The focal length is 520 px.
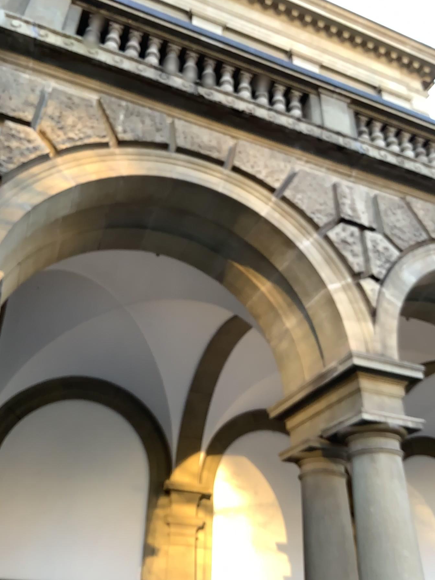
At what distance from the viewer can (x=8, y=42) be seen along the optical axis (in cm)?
401

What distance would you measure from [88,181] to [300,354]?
2.27m

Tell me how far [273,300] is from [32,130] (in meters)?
2.45

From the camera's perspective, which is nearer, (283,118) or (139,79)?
(139,79)

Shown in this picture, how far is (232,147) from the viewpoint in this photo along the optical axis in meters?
4.46

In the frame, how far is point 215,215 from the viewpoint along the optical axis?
447 cm

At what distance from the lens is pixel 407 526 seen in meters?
3.19

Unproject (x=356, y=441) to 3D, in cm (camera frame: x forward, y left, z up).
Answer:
(362, -95, -104)

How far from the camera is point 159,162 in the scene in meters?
4.12

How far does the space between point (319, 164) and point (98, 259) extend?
224cm

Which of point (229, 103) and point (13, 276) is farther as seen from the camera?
point (229, 103)

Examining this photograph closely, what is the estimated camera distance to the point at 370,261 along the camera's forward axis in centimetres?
443

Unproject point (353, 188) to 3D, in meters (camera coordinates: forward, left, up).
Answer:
(4.81, -1.25, 0.93)

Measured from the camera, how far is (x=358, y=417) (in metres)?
3.65

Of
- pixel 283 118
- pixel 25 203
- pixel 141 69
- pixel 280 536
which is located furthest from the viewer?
pixel 283 118

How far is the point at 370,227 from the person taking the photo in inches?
183

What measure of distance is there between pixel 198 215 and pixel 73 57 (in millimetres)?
1607

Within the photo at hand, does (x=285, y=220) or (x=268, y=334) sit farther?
(x=268, y=334)

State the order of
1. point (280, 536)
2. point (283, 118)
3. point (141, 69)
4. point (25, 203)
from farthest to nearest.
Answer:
point (283, 118) > point (141, 69) > point (280, 536) > point (25, 203)

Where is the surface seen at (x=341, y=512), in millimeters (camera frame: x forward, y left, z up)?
(3936, -922, -1653)

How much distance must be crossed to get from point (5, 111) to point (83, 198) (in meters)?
0.81

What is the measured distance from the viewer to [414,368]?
12.7 feet

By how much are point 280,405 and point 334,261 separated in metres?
1.34
